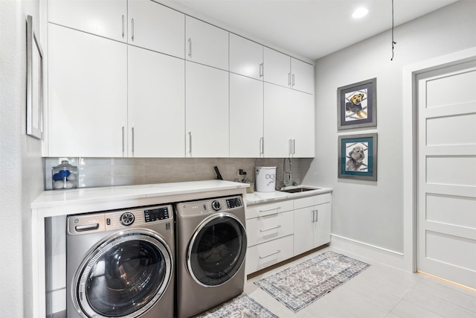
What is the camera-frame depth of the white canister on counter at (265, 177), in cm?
286.3
